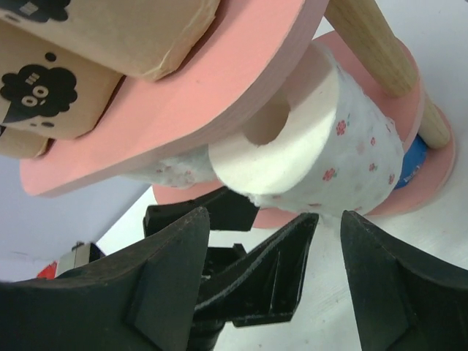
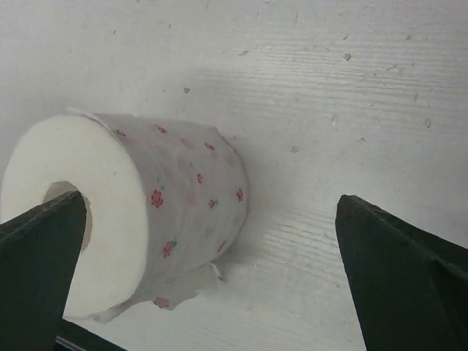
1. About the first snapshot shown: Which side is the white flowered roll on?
right
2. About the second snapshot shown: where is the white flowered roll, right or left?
left
